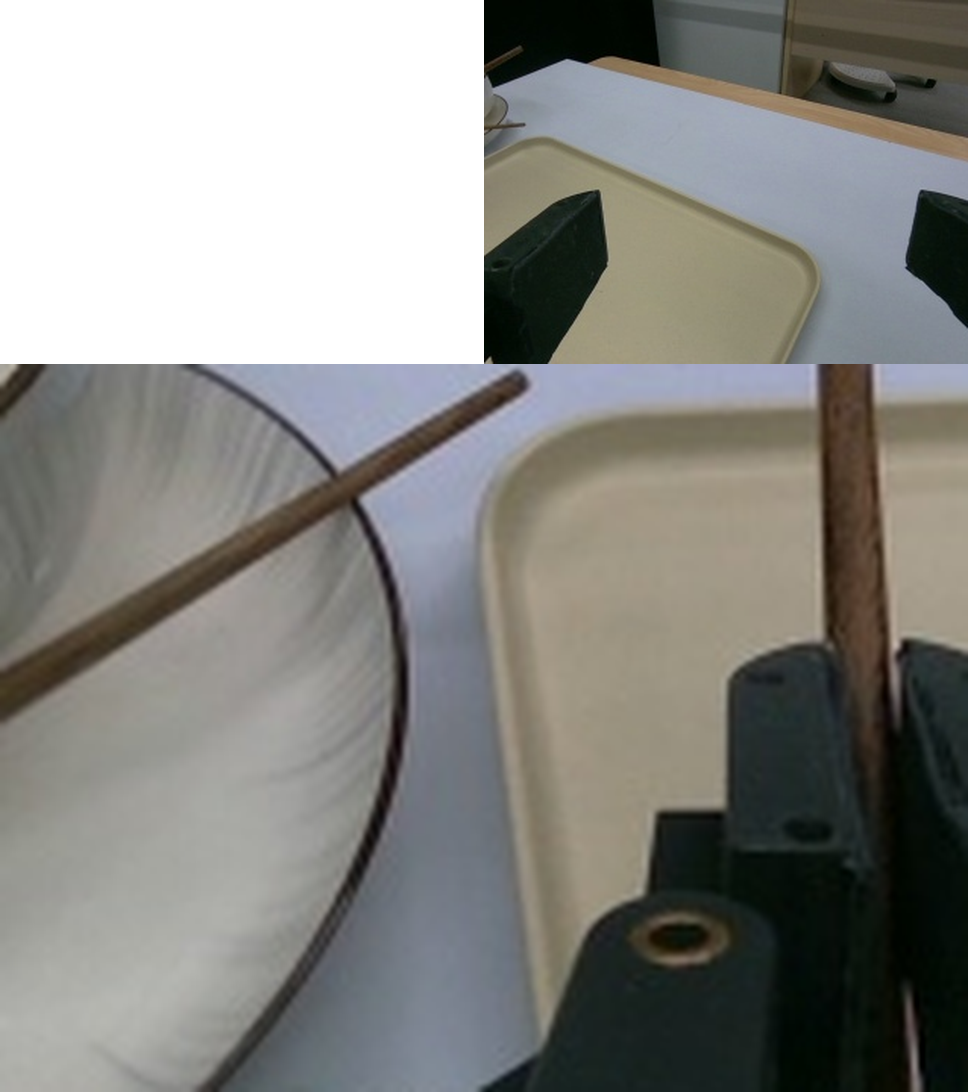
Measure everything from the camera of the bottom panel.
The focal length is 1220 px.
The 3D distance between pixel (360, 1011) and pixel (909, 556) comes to 0.13 metres.
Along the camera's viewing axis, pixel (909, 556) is 0.23 metres out.
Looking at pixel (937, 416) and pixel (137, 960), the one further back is pixel (937, 416).
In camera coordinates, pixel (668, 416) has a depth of 0.24 metres.
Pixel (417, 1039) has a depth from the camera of 0.18 metres.
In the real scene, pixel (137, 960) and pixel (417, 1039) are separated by 0.04 metres, point to point.
